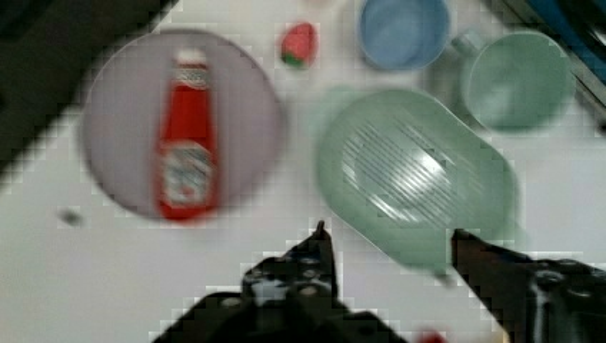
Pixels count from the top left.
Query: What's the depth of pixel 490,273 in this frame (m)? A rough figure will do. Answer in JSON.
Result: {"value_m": 0.15}
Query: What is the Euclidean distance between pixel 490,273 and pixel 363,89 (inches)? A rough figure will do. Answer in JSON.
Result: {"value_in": 18}
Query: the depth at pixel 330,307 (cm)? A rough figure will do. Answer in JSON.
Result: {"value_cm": 10}
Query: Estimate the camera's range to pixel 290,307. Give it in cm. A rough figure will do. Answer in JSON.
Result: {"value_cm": 11}
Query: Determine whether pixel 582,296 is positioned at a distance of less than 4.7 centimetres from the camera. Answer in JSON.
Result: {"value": false}
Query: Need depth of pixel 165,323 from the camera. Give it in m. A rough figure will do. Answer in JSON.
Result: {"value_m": 0.58}
